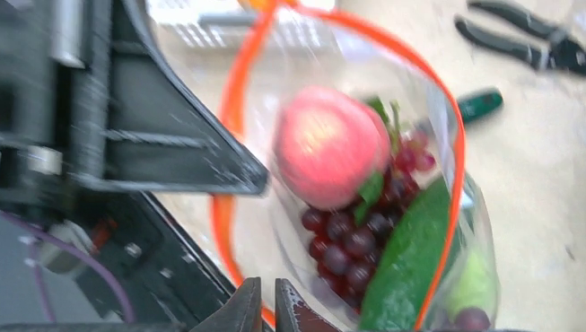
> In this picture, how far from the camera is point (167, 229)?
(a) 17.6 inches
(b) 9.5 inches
(a) 17.6 inches
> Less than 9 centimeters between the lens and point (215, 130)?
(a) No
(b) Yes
(a) No
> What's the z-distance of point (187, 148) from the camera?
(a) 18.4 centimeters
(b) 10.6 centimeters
(a) 18.4 centimeters
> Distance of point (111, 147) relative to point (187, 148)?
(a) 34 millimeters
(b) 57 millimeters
(a) 34 millimeters
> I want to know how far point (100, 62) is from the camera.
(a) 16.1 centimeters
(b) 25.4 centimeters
(a) 16.1 centimeters
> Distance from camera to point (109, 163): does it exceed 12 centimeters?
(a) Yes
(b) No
(a) Yes
